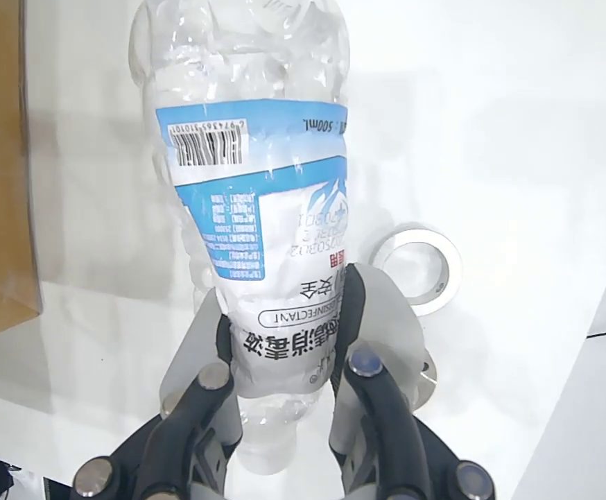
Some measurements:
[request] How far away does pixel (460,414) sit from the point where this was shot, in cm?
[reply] 21.6 cm
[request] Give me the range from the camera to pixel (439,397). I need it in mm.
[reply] 216 mm
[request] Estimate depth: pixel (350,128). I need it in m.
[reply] 0.196 m
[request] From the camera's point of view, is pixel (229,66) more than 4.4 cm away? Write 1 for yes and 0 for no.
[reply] 1
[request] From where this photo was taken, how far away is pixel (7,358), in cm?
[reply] 27.8 cm
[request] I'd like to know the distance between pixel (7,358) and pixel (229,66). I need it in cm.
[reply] 34.4 cm
